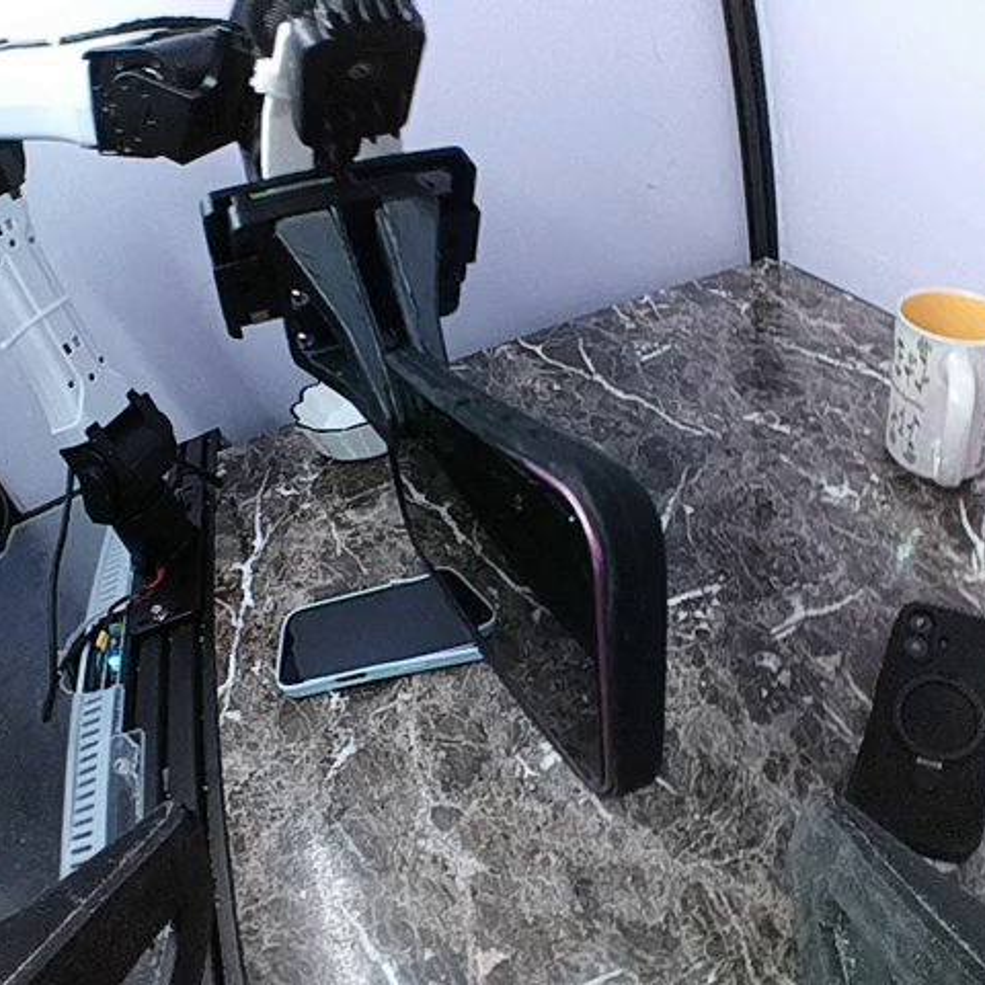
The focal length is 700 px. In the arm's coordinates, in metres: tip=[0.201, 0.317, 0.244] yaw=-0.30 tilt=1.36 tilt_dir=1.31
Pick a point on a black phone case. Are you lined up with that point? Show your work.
Black phone case: at (926, 760)
Going straight down, the gripper lands: below the image
Gap right in the image: about 0.173 m
Gap up in the image: about 0.105 m
Image right, in the arm's axes = (cos(yaw), sin(yaw)) = (cos(-0.30), sin(-0.30)) = (0.955, -0.296)
Image up, in the arm's axes = (-sin(yaw), cos(yaw)) = (0.296, 0.955)
Move = gap right * image right + gap up * image up = 0.173 * (0.955, -0.296) + 0.105 * (0.296, 0.955) = (0.196, 0.049) m
New position = tip + move = (0.201, 0.317) + (0.196, 0.049) = (0.397, 0.366) m
Distance to move = sqrt(0.196^2 + 0.049^2) = 0.202 m
Lined up (within 0.02 m)? 0.202 >= 0.02, so no
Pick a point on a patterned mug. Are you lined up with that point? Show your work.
Patterned mug: at (940, 388)
Going straight down, the gripper lands: below the image
Gap right in the image: about 0.269 m
Gap up in the image: about 0.316 m
Image right, in the arm's axes = (cos(yaw), sin(yaw)) = (cos(-0.30), sin(-0.30)) = (0.955, -0.296)
Image up, in the arm's axes = (-sin(yaw), cos(yaw)) = (0.296, 0.955)
Move = gap right * image right + gap up * image up = 0.269 * (0.955, -0.296) + 0.316 * (0.296, 0.955) = (0.350, 0.222) m
New position = tip + move = (0.201, 0.317) + (0.350, 0.222) = (0.551, 0.539) m
Distance to move = sqrt(0.350^2 + 0.222^2) = 0.414 m
Lined up (within 0.02 m)? 0.414 >= 0.02, so no
